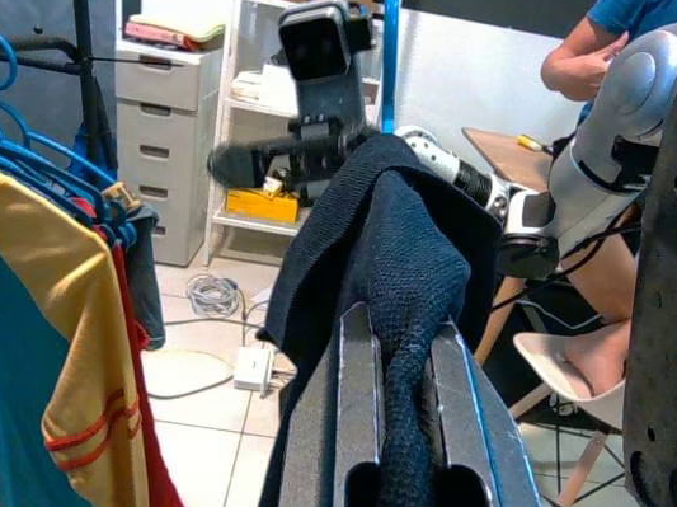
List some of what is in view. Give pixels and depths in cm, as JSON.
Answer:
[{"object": "person", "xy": [647, 19], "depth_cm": 110.4}]

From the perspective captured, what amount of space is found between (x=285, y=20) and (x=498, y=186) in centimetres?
22.9

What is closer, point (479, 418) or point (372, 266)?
point (479, 418)

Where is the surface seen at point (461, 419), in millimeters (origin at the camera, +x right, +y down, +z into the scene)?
(17, 23, 71)

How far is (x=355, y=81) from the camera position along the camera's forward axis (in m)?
0.318

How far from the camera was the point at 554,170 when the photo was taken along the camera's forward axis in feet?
1.350

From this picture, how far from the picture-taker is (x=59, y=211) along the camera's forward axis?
0.446 m

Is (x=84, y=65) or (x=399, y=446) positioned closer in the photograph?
(x=399, y=446)

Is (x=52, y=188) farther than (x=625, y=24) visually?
No

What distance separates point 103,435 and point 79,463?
30mm

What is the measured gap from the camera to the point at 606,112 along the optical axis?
1.090 feet

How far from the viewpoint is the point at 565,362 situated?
111.1cm

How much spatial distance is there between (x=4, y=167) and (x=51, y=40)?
0.315m

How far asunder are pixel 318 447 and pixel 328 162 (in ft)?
0.902

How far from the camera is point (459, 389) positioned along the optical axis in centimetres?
7.5

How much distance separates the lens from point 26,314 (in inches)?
18.80

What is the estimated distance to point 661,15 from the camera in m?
1.079

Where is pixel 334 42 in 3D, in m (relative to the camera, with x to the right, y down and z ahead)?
(-0.002, -0.124, 0.303)
